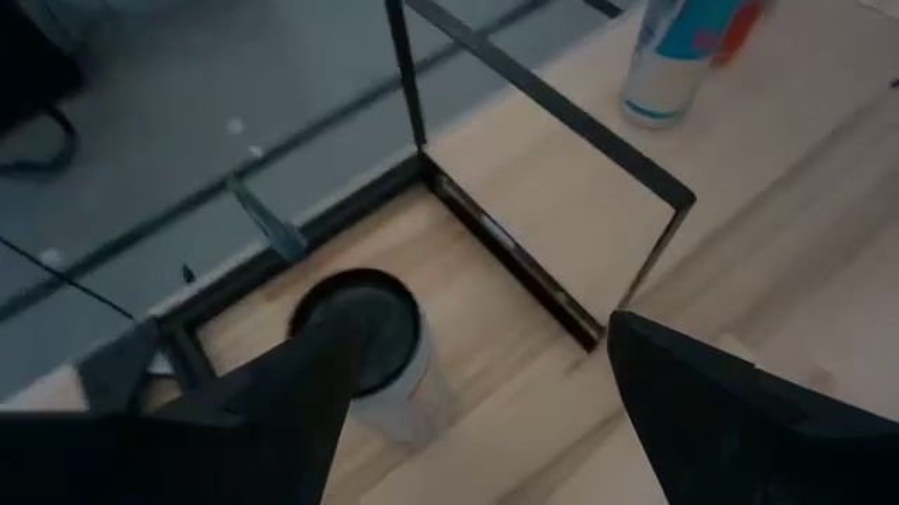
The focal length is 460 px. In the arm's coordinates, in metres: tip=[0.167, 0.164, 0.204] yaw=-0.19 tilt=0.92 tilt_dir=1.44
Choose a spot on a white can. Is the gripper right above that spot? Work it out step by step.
White can: at (377, 358)
Spot straight below the gripper: (497, 468)
Gap right in the picture ≈ -0.044 m
Gap up in the picture ≈ 0.017 m
Picture right, in the arm's axes = (cos(yaw), sin(yaw)) = (cos(-0.19), sin(-0.19)) = (0.982, -0.189)
Picture up, in the arm's axes = (-sin(yaw), cos(yaw)) = (0.189, 0.982)
Move = gap right * picture right + gap up * picture up = -0.044 * (0.982, -0.189) + 0.017 * (0.189, 0.982) = (-0.040, 0.025) m
Target = tip + move = (0.167, 0.164) + (-0.040, 0.025) = (0.127, 0.189) m
Length of the move = sqrt((-0.040)^2 + 0.025^2) = 0.047 m
Lined up (within 0.02 m)? 0.047 >= 0.02, so no
